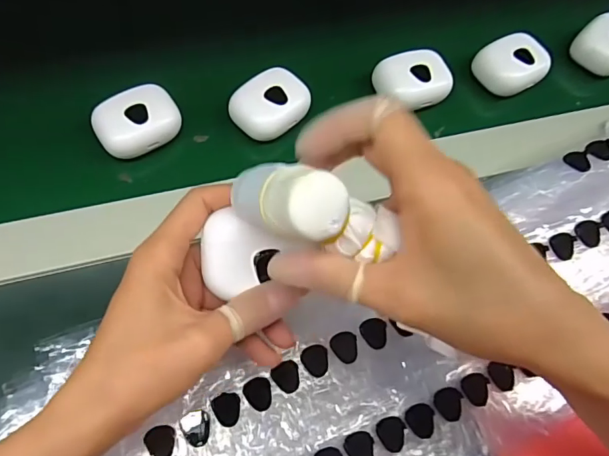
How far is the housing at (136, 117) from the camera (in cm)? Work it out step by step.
Opposite edges: (97, 139), (175, 102)
Physical size ≈ 6.2 cm
Size in the image = sqrt((175 - 97)^2 + (139 - 102)^2) = 86 px
Focal length ≈ 470 px
Depth = focal length * physical size / size in the image = 470 * 6.2 / 86 = 33.9 cm
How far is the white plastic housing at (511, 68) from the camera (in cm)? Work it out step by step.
Opposite edges: (479, 82), (544, 47)
Physical size ≈ 6.1 cm
Size in the image = sqrt((544 - 479)^2 + (82 - 47)^2) = 74 px
Depth = focal length * physical size / size in the image = 470 * 6.1 / 74 = 38.7 cm
